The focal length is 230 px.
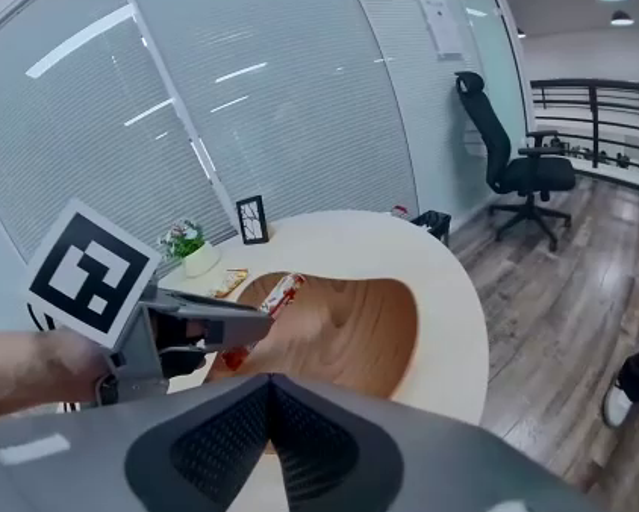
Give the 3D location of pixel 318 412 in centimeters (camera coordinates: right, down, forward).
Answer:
(0.1, 5.3, 6.9)

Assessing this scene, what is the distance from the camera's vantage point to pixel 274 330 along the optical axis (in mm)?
314

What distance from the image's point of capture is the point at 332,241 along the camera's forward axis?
567mm

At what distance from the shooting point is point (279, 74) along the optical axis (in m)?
0.861

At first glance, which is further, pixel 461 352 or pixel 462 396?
pixel 461 352

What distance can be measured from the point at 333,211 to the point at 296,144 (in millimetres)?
478

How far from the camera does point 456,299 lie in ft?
0.978

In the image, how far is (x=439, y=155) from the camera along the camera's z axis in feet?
4.595

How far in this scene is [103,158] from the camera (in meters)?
0.667

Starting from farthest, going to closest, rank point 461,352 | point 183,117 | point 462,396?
point 183,117
point 461,352
point 462,396

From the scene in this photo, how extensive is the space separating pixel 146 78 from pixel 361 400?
1202 millimetres

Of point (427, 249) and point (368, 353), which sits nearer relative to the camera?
point (368, 353)

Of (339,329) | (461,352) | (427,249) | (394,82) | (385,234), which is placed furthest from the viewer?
(394,82)

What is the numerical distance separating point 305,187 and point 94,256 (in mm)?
1063

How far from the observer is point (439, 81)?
1.218 metres

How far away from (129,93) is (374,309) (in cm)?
116.7

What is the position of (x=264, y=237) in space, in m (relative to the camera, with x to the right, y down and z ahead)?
(-0.174, -0.061, 0.709)

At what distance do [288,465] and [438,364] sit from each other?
0.692ft

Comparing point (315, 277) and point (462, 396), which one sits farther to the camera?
point (315, 277)

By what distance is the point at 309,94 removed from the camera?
3.115 ft

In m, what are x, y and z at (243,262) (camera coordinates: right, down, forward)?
(-0.221, 0.019, 0.638)

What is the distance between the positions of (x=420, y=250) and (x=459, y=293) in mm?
132

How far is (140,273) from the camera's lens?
10.5 cm
